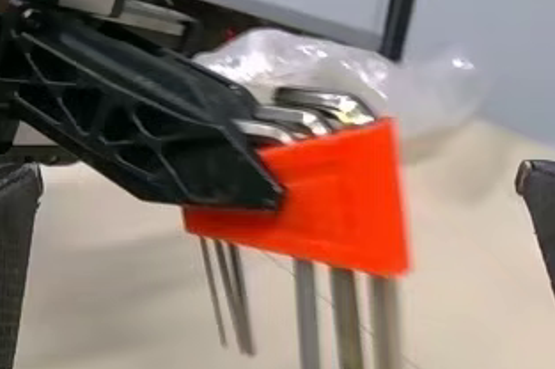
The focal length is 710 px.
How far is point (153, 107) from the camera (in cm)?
13.9
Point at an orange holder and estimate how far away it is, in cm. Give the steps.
Location: (337, 217)
Edges: (185, 221), (400, 196)
Span in pixels = √((400 - 185)² + (221 - 196)²) = 216 px
Real span ≈ 4.0 cm
Depth = focal length × real span / span in pixels = 710 × 4.0 / 216 = 13.1 cm
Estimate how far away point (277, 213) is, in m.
0.13
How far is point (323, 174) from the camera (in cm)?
12.2
